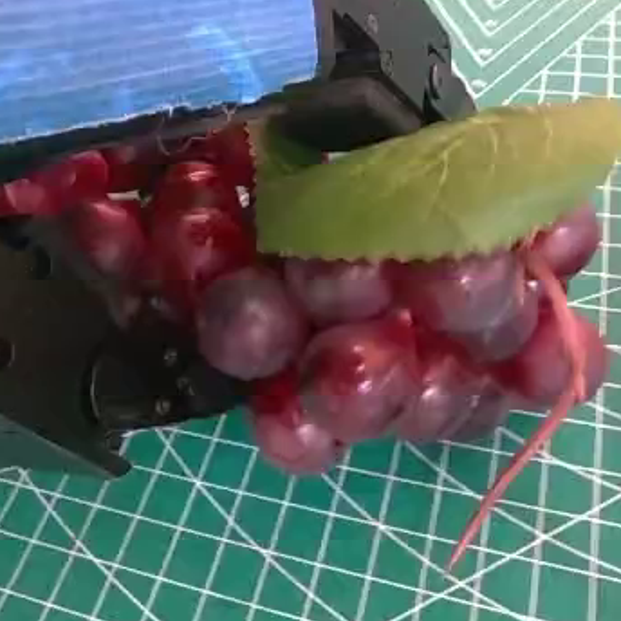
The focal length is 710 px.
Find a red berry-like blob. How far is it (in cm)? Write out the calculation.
Pixel: (340, 293)
Edge pixels: (293, 291), (391, 296)
Size in pixels = sqrt((391 - 293)^2 + (296 - 291)^2) = 98 px
True size: about 1.5 cm
Depth = focal length * true size / size in pixels = 710 * 1.5 / 98 = 10.9 cm
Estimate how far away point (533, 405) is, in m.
0.121
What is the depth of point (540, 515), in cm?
12.9
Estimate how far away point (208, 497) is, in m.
0.140
